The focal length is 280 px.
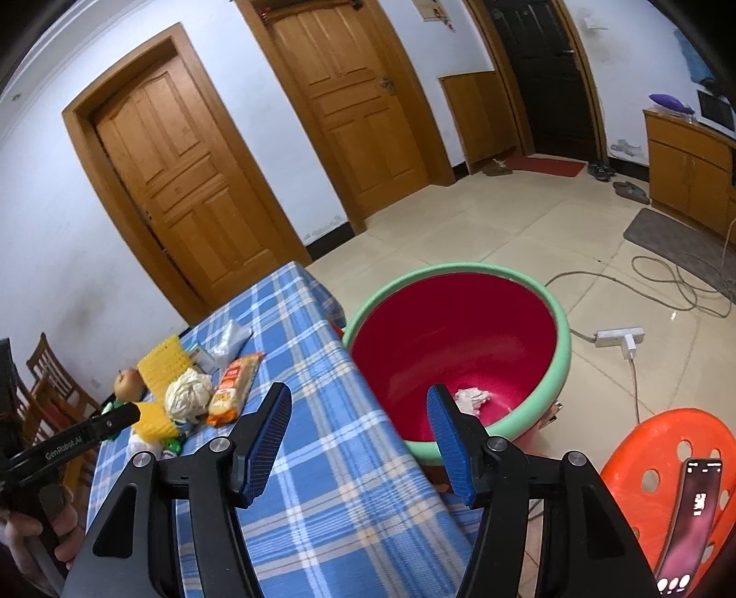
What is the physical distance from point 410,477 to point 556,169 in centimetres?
244.4

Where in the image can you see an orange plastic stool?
(644, 442)

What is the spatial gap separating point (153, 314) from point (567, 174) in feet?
10.355

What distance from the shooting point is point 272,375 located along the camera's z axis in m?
0.305

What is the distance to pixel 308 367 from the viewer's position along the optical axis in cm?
29.1

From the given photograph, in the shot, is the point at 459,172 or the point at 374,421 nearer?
the point at 374,421

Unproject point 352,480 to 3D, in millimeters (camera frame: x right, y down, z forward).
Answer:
(-7, 118, 179)

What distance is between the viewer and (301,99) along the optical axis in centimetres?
136.6

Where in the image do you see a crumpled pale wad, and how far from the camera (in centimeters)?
(474, 398), 42.5 centimeters

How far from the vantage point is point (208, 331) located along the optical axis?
0.471m

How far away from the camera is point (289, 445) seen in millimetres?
223

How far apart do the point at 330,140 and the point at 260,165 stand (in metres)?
0.594

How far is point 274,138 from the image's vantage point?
4.703ft

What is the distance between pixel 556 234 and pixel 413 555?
1.452m

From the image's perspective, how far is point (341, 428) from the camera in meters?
0.218

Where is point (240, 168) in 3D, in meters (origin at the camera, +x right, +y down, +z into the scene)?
(-0.815, -0.980, 1.601)

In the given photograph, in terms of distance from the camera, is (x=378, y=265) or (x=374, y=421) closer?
(x=374, y=421)

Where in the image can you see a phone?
(695, 506)

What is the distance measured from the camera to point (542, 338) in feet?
0.867

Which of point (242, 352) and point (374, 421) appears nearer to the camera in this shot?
point (374, 421)
